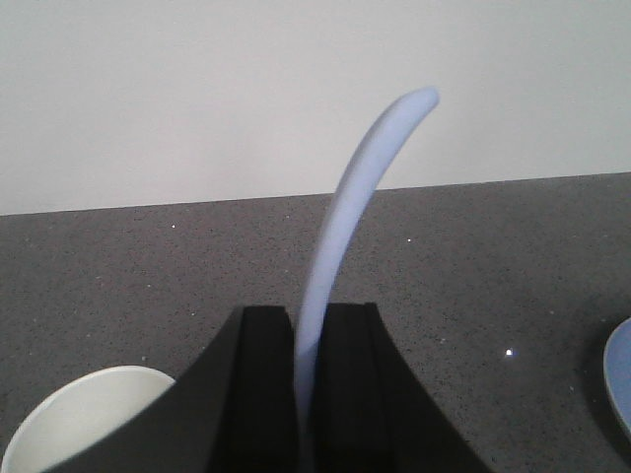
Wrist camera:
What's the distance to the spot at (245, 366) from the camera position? Approx. 9.1 centimeters.
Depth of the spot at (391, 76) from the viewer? Approx. 60.3 centimeters.
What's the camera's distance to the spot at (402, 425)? Approx. 7.7 centimeters.
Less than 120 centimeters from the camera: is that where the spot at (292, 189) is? Yes.
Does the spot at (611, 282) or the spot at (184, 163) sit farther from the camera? The spot at (184, 163).
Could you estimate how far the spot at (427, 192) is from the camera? Approx. 68.6 centimeters.
